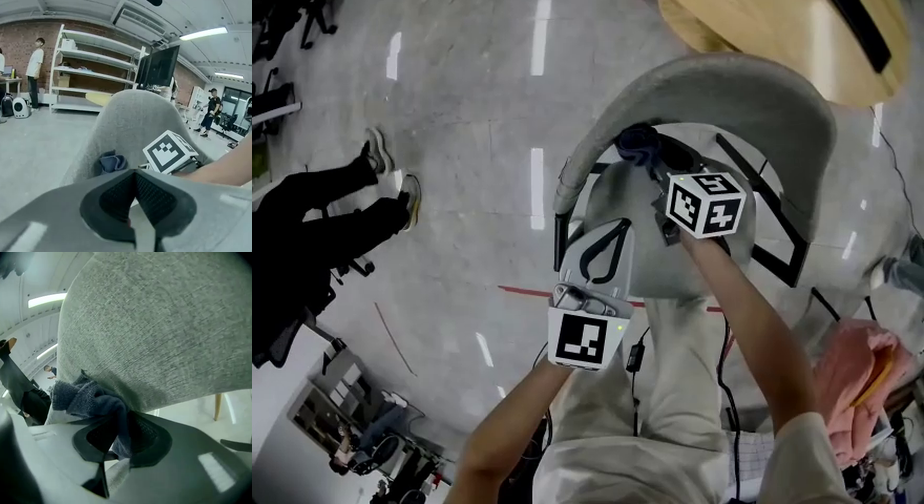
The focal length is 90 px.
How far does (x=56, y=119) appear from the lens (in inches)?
66.54

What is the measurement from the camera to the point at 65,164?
873 millimetres

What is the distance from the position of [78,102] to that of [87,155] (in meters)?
2.711

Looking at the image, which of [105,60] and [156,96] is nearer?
[156,96]

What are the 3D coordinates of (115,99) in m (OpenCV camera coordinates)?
(-0.026, -0.065, 0.234)

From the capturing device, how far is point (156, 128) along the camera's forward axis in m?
0.295

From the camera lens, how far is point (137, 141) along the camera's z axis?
0.283 meters

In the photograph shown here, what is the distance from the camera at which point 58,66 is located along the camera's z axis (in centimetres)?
172.2

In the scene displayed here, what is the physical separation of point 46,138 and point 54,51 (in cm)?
167.8

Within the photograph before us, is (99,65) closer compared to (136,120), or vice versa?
(136,120)

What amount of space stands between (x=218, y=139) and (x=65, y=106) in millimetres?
4945

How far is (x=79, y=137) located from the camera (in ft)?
4.420

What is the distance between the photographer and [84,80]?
2308 mm

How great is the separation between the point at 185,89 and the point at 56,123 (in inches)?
188.04

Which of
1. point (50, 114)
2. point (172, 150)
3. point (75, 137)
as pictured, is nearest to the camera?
point (172, 150)

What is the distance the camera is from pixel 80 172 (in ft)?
0.515

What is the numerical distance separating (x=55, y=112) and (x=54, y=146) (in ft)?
4.268

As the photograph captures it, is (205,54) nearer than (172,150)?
No

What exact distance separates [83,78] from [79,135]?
170.4cm

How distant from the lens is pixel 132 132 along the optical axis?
0.270 m

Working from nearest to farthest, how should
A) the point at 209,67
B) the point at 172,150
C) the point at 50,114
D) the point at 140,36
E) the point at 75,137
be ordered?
the point at 172,150, the point at 75,137, the point at 50,114, the point at 140,36, the point at 209,67

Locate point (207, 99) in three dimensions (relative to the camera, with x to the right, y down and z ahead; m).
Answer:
(4.343, -1.404, 3.993)

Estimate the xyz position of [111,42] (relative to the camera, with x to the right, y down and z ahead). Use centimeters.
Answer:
(-35.5, -185.0, 170.5)
